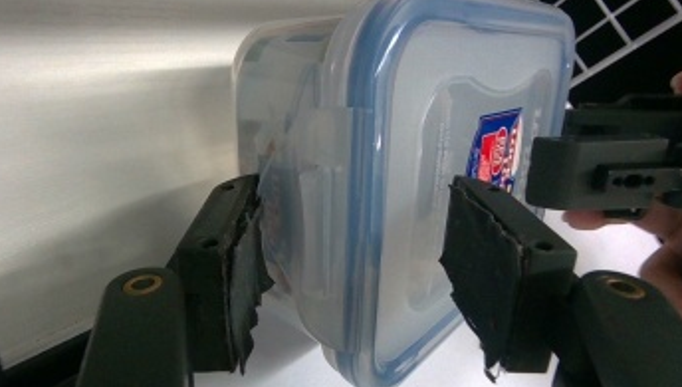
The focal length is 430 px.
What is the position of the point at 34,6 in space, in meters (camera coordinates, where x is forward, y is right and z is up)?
(0.118, -0.088, 0.054)

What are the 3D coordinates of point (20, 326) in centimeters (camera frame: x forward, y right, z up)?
(8.7, -6.8, -2.8)

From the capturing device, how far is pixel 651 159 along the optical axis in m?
0.15

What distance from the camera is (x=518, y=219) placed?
0.268ft

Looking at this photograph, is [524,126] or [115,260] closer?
[115,260]

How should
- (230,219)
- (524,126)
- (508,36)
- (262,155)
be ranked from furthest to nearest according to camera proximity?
(524,126)
(508,36)
(262,155)
(230,219)

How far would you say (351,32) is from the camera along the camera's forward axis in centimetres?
8.0

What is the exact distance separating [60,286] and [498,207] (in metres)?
0.10

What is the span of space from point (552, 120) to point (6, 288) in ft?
0.62

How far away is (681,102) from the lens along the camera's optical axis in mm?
197

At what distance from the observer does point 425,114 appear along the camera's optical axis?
0.10 metres

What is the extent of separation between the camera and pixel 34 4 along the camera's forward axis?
0.12 metres

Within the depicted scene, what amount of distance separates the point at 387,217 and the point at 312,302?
0.083 feet

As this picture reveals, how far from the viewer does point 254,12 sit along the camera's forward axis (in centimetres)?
17.9

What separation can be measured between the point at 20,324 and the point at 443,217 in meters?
0.10

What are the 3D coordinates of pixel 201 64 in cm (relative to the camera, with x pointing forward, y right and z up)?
(14.8, -4.9, 4.5)

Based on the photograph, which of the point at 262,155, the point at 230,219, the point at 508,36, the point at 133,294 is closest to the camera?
the point at 133,294

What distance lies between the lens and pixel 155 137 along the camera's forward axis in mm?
125

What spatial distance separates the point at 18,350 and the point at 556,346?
0.10 m

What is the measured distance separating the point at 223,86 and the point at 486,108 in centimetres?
8.8

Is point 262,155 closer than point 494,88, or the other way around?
point 262,155

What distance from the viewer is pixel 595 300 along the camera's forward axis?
6.4 centimetres

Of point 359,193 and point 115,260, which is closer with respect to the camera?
point 359,193
